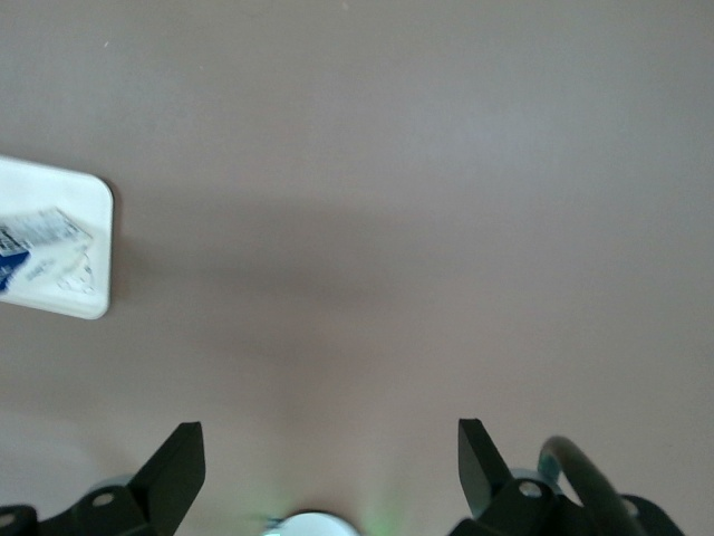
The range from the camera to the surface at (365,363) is 0.65 metres.
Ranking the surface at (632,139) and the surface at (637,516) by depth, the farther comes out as the surface at (632,139).
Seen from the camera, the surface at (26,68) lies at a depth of 0.60 metres.
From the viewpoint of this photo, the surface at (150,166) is 0.61 metres away.
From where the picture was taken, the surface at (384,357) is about 0.64 metres away.
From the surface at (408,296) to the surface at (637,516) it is 0.52 metres.
